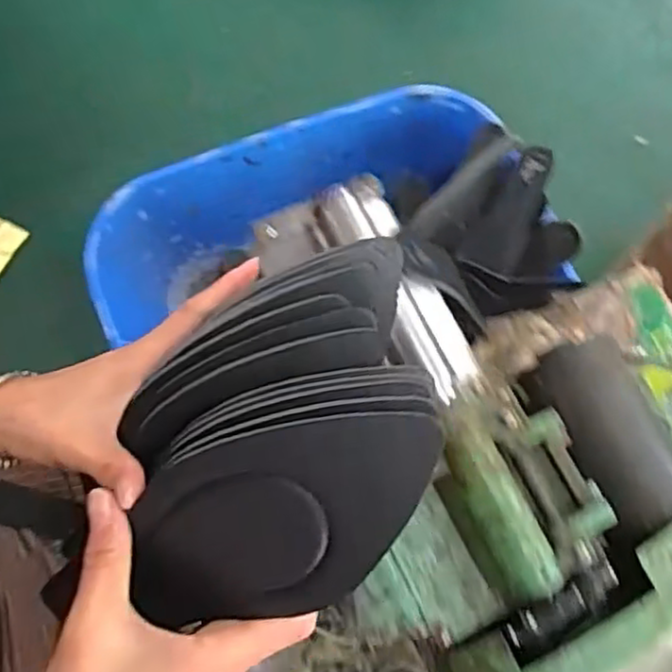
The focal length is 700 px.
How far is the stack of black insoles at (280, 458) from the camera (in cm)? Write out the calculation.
Edges: (303, 262), (303, 614)
Actual span ~ 15.3 cm
Span in pixels = 614 - 262 = 352 px
Depth = focal length * actual span / span in pixels = 700 * 15.3 / 352 = 30.4 cm
